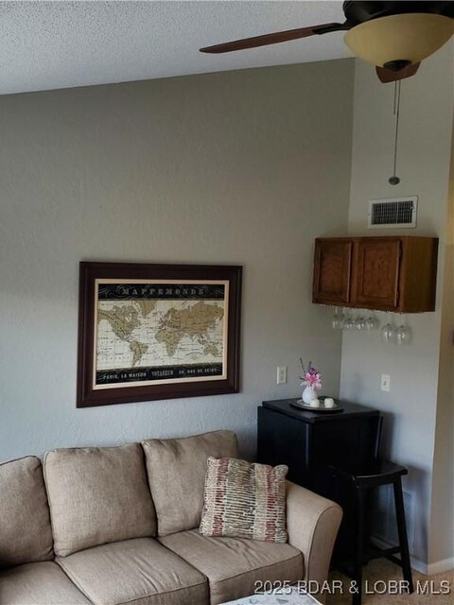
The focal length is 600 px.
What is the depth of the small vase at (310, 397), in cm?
369.7
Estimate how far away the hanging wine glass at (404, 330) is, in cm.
369.1
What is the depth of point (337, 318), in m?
4.027
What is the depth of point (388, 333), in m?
3.730
